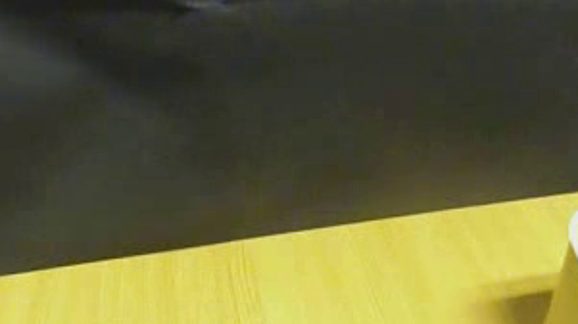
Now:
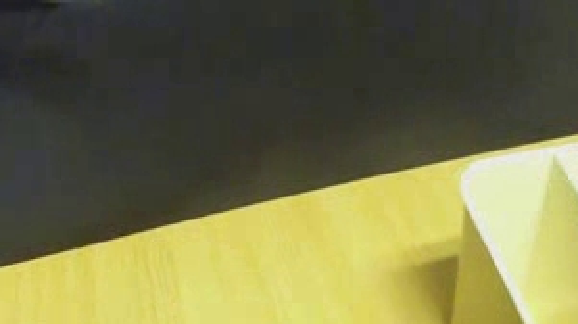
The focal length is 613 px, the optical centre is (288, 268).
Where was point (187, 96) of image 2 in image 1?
[299, 114]
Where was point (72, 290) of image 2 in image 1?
[152, 294]
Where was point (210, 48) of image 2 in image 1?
[330, 69]
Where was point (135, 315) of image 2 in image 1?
out of view
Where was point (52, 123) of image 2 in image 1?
[161, 127]
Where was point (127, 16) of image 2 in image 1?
[257, 29]
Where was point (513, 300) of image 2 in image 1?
out of view
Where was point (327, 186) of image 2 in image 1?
[413, 214]
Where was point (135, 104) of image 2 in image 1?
[247, 116]
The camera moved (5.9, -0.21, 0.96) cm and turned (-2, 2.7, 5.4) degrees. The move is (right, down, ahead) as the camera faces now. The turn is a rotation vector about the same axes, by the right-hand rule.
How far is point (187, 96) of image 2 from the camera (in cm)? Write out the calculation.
Match in image 1: (299, 114)
Lens distortion: too large to triangulate
Estimated depth ≈ 52.1 cm
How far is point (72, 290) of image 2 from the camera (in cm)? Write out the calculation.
Match in image 1: (152, 294)
Lens distortion: too large to triangulate
Estimated depth ≈ 62.3 cm
